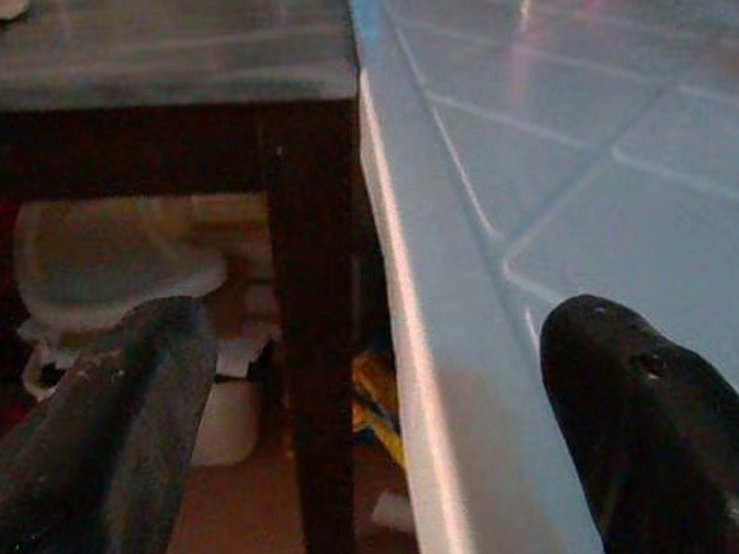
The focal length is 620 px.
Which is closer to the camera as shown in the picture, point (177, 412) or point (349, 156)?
point (177, 412)

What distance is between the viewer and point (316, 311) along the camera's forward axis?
48.0 cm

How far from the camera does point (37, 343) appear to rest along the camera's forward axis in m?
0.828

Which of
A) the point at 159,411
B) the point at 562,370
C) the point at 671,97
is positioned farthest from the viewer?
the point at 671,97

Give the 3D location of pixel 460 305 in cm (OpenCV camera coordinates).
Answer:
(2.7, 0.9, 18.6)

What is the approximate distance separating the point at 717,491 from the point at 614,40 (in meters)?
0.401

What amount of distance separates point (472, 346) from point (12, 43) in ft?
1.308

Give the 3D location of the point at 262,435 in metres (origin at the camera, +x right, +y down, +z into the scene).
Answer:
(-0.161, 0.238, 0.914)

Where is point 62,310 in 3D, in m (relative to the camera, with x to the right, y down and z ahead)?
(-0.414, 0.045, 0.812)

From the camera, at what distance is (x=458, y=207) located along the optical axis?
234 mm

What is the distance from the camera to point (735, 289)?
19.7 centimetres

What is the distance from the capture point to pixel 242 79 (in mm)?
350

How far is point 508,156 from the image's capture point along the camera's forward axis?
268 millimetres

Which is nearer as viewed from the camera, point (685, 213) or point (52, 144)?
point (685, 213)

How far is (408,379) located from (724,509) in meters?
0.117

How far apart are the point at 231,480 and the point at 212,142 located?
0.620 meters

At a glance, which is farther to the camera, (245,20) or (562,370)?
(245,20)

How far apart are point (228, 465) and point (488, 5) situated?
0.694 metres

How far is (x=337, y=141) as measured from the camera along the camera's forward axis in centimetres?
38.2

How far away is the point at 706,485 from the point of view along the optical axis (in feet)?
0.208

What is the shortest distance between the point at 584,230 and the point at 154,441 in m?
0.183

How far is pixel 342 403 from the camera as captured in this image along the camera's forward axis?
1.838 feet

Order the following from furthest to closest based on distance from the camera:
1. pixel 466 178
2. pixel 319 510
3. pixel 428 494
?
pixel 319 510 → pixel 466 178 → pixel 428 494
